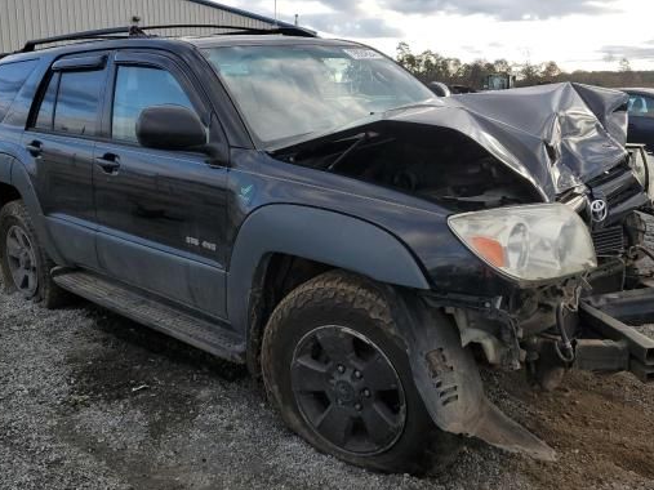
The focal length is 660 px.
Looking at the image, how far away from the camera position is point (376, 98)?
389cm

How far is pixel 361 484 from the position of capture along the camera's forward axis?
2.78m

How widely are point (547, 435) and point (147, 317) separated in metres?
2.19

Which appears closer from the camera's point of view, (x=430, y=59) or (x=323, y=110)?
(x=323, y=110)

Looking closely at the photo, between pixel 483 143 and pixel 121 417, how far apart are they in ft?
7.43

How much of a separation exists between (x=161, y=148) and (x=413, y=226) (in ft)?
4.90

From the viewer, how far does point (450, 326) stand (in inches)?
104

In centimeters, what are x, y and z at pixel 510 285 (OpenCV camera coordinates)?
(66, 15, 236)

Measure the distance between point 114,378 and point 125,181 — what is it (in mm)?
1154

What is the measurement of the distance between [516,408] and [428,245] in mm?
1403

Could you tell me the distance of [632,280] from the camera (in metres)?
3.59

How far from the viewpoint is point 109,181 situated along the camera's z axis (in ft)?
12.8

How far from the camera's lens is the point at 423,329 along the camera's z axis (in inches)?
102

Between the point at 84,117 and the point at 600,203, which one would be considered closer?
the point at 600,203

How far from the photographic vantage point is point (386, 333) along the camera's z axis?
104 inches

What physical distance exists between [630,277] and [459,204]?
4.84 ft

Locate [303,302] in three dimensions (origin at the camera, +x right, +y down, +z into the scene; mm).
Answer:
(-100, 249, 2873)

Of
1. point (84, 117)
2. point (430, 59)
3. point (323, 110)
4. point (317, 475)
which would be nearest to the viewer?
point (317, 475)

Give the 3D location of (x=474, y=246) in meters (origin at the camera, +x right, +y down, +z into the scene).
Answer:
(0.54, 0.01, 2.41)

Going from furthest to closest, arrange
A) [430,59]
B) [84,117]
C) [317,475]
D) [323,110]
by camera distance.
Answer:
1. [430,59]
2. [84,117]
3. [323,110]
4. [317,475]

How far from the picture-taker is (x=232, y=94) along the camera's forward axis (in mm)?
3303

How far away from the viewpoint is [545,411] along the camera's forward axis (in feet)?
11.1

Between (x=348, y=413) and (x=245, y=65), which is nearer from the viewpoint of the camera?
(x=348, y=413)
